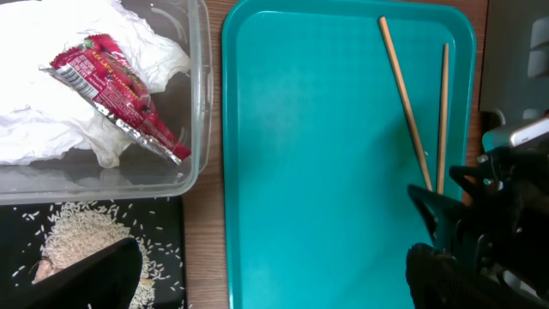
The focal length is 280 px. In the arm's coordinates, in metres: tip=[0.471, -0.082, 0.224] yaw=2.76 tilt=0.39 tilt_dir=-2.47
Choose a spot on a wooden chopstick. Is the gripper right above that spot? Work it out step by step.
Wooden chopstick: at (383, 26)
Spot straight below the gripper: (234, 161)
Offset right in the picture: about 0.171 m
Offset up in the picture: about 0.157 m
Picture right, in the arm's axes = (cos(yaw), sin(yaw)) = (cos(2.76), sin(2.76)) = (-0.928, 0.372)
Picture up, in the arm's axes = (-sin(yaw), cos(yaw)) = (-0.372, -0.928)
Move = offset right * picture right + offset up * picture up = 0.171 * (-0.928, 0.372) + 0.157 * (-0.372, -0.928) = (-0.217, -0.082) m
Goal = tip + move = (0.471, -0.082) + (-0.217, -0.082) = (0.254, -0.164) m
Distance to move = sqrt((-0.217)^2 + (-0.082)^2) = 0.232 m
Lined up (within 0.02 m)? 0.232 >= 0.02, so no
